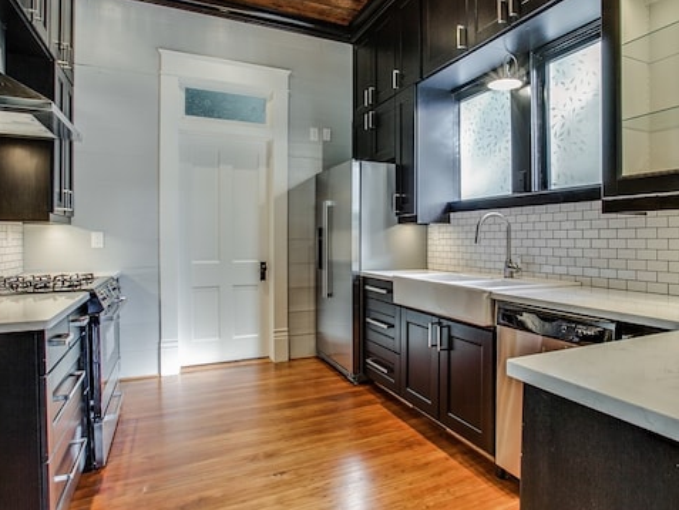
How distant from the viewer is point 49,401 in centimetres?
172

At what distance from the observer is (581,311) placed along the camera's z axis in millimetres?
1738

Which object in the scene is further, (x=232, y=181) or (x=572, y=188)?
(x=232, y=181)

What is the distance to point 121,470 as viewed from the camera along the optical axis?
8.12 ft

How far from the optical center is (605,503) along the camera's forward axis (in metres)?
0.78

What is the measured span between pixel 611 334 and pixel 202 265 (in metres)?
3.52

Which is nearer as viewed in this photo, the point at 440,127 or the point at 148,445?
the point at 148,445

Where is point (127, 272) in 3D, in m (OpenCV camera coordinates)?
(-1.72, 0.14, 3.98)

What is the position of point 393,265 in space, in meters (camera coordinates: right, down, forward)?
(0.46, 0.09, 3.80)

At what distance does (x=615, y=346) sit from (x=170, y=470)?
7.32 feet

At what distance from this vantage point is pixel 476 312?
2.27m

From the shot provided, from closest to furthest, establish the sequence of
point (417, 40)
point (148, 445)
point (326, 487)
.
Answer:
point (326, 487)
point (148, 445)
point (417, 40)

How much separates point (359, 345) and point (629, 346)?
2.76m

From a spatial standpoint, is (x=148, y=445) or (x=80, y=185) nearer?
(x=148, y=445)

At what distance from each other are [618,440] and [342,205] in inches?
125

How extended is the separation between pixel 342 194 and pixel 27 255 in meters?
2.40

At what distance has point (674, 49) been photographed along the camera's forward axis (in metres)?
1.66

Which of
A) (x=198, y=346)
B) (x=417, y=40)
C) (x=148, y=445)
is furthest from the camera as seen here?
(x=198, y=346)

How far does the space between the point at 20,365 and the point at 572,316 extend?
1995 mm

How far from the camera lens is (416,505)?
204 cm

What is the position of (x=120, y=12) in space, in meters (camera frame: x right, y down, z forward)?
(-1.77, -1.99, 3.92)

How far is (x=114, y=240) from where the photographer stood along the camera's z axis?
12.9 ft

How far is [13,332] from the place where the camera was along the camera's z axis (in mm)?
1644
